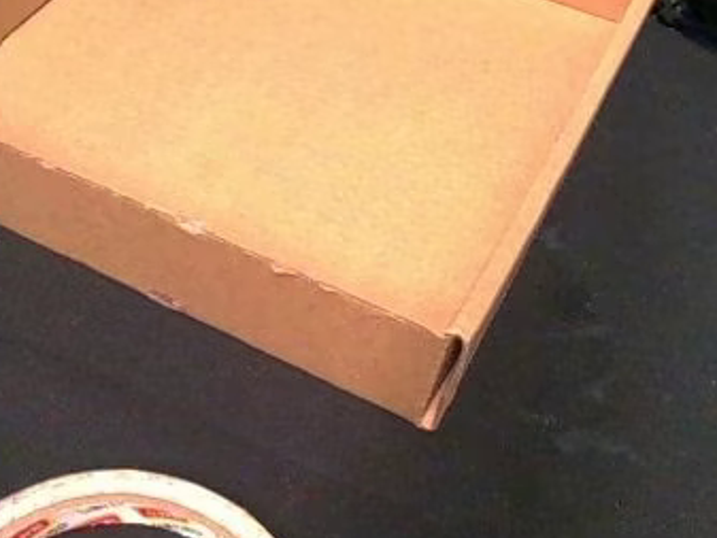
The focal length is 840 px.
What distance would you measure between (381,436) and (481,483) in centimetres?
2.7

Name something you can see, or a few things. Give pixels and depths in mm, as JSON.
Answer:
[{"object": "white tape", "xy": [52, 509], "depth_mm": 180}]

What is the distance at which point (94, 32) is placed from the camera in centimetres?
30.1

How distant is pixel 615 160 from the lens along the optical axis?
282 mm

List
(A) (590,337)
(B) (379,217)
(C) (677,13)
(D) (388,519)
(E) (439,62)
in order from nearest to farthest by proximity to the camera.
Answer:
(D) (388,519)
(A) (590,337)
(B) (379,217)
(E) (439,62)
(C) (677,13)

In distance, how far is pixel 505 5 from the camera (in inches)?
13.01

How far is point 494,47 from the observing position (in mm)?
313

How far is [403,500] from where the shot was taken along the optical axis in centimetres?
19.7

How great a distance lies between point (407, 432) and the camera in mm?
210

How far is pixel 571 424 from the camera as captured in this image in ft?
0.708

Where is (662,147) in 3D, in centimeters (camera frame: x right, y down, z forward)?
(9.8, -3.8, 28.7)

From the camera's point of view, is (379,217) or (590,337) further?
(379,217)

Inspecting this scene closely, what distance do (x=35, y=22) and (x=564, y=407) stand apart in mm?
225

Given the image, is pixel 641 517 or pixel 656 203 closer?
pixel 641 517

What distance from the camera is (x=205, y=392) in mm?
212

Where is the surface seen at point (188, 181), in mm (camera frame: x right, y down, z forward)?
(-52, -26, 258)

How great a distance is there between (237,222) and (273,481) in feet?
0.278

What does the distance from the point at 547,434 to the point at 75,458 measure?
0.118m
